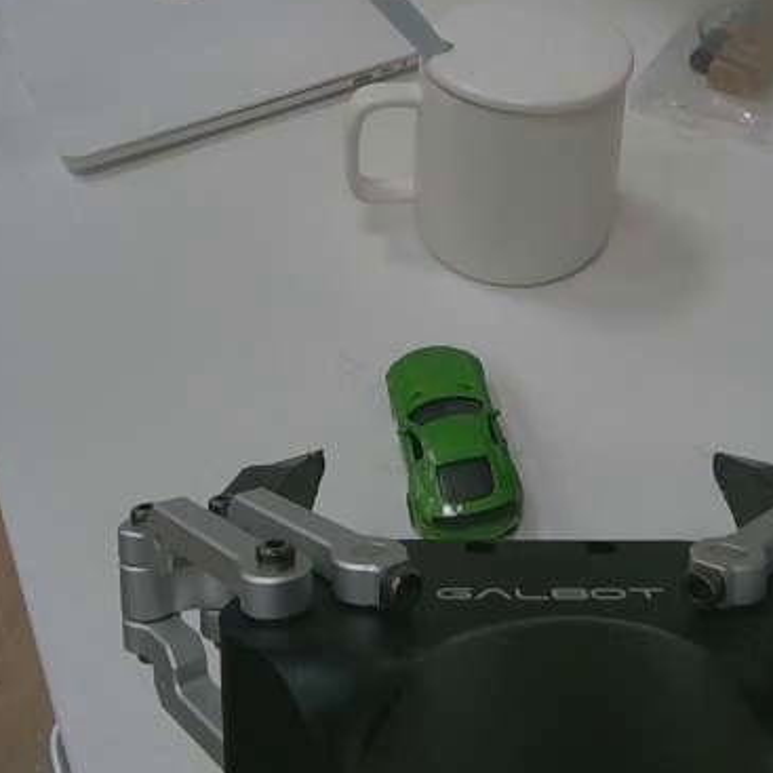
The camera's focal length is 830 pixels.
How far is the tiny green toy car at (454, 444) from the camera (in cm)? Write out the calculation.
Actual span ~ 3.7 cm
Edge pixels: (400, 454), (504, 436)
Span in the image = sqrt((504 - 400)**2 + (454 - 436)**2) = 106 px
Distance from the camera = focal length * actual span / span in the image = 830 * 3.7 / 106 = 29.0 cm
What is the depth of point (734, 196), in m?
0.415
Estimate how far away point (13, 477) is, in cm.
29.4
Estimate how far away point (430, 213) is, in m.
0.359
